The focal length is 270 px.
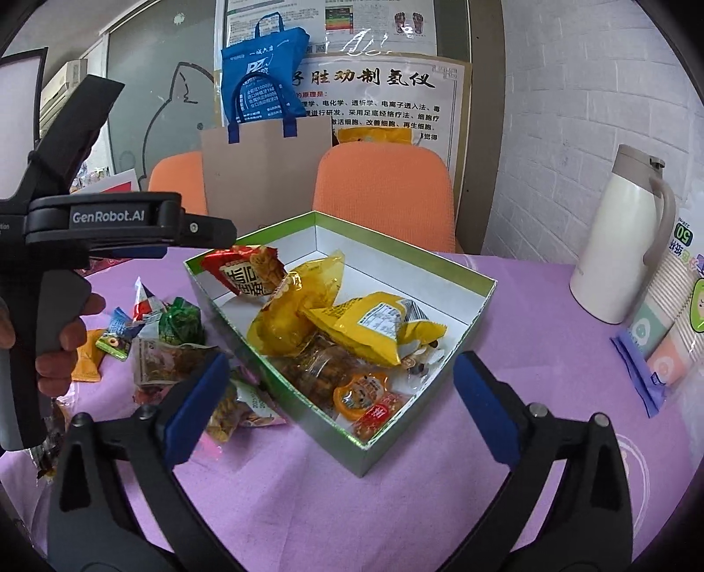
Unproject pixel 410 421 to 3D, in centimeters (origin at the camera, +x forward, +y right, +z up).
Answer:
(17.6, 5.3, -10.8)

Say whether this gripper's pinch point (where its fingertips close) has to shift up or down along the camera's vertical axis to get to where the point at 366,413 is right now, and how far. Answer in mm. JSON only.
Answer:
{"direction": "down", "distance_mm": 64}

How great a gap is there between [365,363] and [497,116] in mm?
985

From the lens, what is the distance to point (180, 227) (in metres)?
0.110

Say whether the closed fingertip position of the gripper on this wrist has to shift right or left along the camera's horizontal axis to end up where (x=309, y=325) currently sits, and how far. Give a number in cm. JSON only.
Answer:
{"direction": "left", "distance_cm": 2.6}

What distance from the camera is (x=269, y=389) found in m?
0.194

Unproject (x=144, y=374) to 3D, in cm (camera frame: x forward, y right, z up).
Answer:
(16.8, -15.9, -8.0)

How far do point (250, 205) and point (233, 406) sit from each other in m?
0.719

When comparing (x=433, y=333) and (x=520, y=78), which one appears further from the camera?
(x=520, y=78)

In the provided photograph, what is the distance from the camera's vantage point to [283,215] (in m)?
0.799

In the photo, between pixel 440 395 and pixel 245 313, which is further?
pixel 245 313

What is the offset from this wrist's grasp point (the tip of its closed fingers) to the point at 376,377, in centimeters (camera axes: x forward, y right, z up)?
(8.2, 2.9, -4.7)

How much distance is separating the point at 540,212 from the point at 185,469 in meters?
0.852

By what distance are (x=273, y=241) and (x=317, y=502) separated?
0.314 meters

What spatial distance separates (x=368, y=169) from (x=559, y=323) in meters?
0.536

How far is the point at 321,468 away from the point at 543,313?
0.327 metres

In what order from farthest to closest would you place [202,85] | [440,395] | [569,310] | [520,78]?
[202,85]
[520,78]
[569,310]
[440,395]

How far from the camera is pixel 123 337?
240 mm

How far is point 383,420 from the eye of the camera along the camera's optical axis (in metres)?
0.175

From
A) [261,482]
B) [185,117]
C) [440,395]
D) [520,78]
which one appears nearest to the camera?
[261,482]

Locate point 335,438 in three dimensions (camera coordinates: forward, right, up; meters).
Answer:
(0.136, -0.002, -0.093)

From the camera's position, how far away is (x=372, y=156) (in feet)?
2.052

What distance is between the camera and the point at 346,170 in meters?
0.636

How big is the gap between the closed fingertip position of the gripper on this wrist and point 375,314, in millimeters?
76

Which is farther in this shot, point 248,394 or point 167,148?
point 167,148

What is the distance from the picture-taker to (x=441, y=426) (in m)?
0.184

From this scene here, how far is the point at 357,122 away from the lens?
85.1cm
